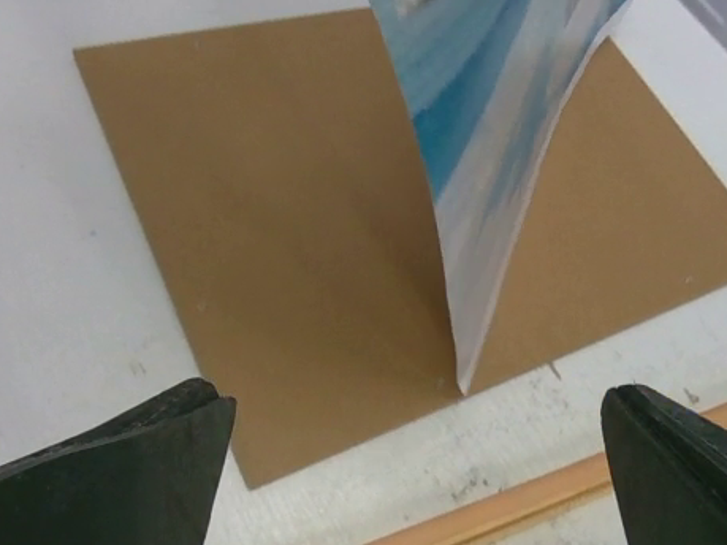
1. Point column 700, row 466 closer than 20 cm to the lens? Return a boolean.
true
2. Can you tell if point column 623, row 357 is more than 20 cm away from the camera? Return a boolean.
true
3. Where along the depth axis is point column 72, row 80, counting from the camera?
45.3 cm
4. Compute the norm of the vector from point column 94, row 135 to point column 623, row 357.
34.9 cm
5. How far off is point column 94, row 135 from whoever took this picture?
43.2 cm
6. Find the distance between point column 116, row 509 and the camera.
9.9 cm
